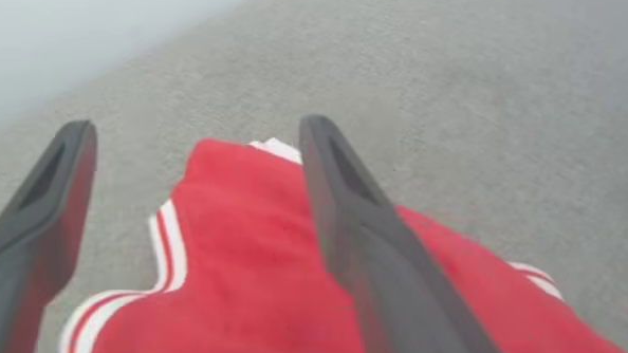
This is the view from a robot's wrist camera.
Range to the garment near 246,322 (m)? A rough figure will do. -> 0.19 meters
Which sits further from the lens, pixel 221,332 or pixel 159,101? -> Pixel 159,101
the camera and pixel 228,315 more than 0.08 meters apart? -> Yes
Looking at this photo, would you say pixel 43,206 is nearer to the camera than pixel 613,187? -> Yes
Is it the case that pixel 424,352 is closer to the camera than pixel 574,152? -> Yes
